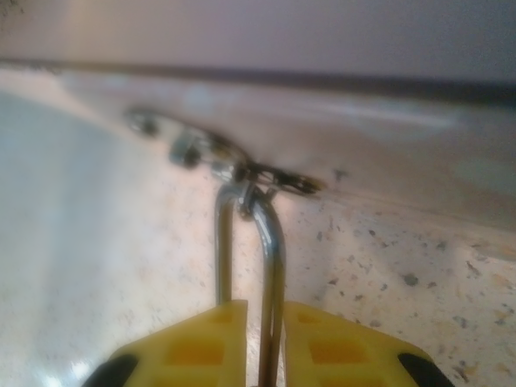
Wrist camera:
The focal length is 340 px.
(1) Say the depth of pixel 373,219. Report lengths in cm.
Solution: approx. 10.4 centimetres
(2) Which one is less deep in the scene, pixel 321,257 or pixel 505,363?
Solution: pixel 505,363
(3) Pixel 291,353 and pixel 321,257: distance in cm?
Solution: approx. 4.9 centimetres
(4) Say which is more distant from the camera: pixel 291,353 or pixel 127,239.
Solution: pixel 127,239
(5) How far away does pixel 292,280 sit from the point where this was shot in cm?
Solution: approx. 11.5 centimetres
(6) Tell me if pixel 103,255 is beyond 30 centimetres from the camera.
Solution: nope
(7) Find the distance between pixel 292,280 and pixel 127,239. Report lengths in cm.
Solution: approx. 9.7 centimetres
